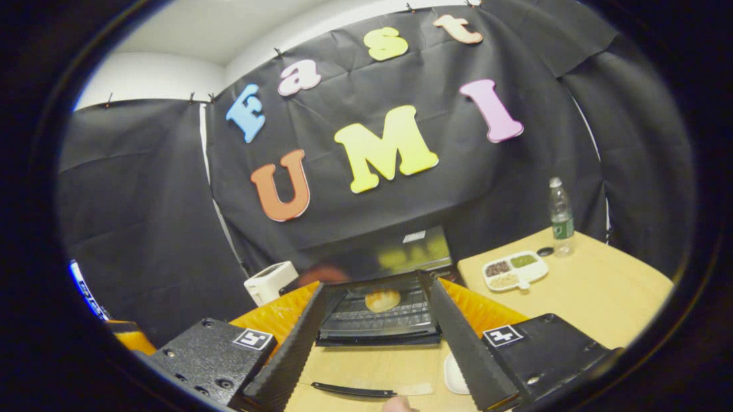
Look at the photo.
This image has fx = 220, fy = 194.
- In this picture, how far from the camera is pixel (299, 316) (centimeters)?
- 10 centimeters
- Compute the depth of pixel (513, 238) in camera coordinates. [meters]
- 0.68 meters
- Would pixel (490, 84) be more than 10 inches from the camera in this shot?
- yep
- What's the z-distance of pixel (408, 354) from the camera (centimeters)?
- 30 centimeters
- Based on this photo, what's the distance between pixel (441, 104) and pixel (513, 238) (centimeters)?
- 66 centimeters
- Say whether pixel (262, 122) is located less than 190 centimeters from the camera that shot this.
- yep
